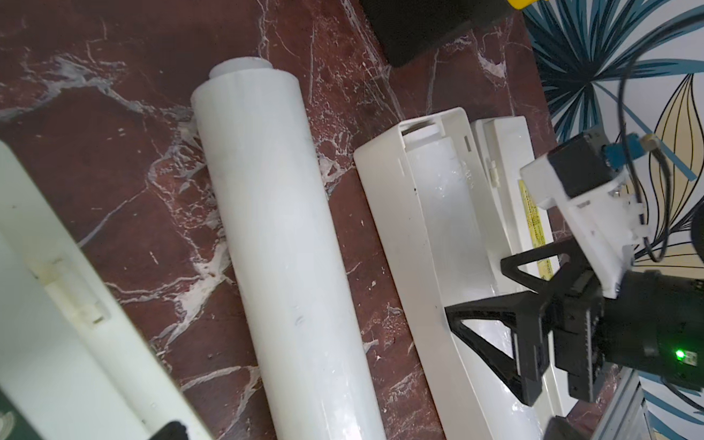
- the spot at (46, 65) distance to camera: 207 mm
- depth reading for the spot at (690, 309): 189 mm
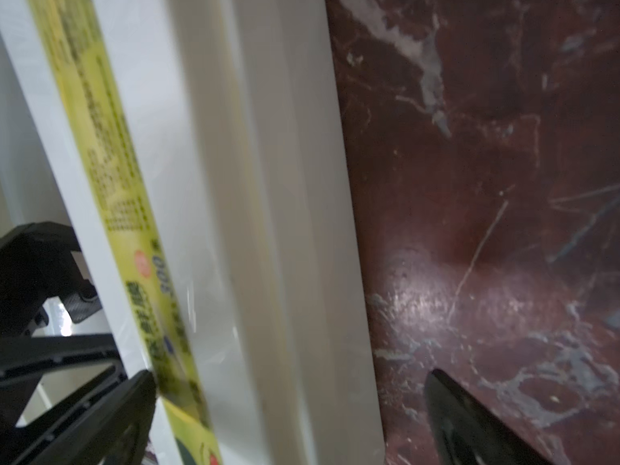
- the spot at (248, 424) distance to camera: 75 mm
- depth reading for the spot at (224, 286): 62 mm
